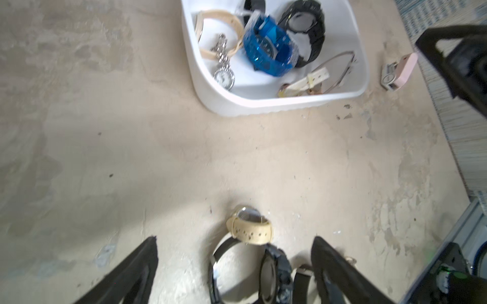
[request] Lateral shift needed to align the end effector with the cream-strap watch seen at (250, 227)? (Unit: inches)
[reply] right 0.5
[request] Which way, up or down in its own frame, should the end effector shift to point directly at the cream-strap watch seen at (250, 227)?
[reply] down
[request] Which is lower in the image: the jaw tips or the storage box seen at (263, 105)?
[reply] the jaw tips
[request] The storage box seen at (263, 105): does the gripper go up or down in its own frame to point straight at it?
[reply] up
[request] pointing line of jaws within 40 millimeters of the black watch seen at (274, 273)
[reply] no
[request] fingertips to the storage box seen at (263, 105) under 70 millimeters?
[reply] no
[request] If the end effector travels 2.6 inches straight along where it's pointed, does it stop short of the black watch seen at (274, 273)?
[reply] no
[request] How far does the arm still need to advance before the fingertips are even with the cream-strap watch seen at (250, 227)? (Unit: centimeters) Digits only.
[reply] 4.0
